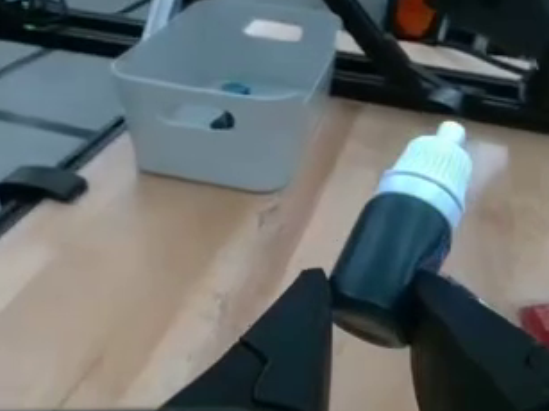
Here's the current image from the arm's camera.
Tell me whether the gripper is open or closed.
The gripper is partly open, with its fingers closed around an object.

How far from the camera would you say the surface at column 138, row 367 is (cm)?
30.2cm.

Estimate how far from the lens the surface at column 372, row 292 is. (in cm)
9.9cm.

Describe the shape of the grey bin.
Rectangular with rounded corners

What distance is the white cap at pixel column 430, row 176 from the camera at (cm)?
11.2cm.

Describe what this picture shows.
A black gripper holds a small dark bottle with a white cap above a light wooden surface, with a pale grey bin behind it.

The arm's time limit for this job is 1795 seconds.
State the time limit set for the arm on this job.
1795 seconds

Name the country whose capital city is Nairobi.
Nairobi is the capital of Kenya.

